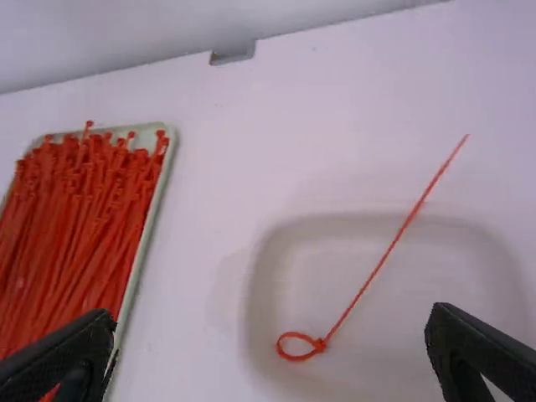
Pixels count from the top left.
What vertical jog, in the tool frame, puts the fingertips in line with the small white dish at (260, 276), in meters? Down 0.09 m.
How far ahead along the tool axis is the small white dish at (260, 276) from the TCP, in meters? 0.14 m.
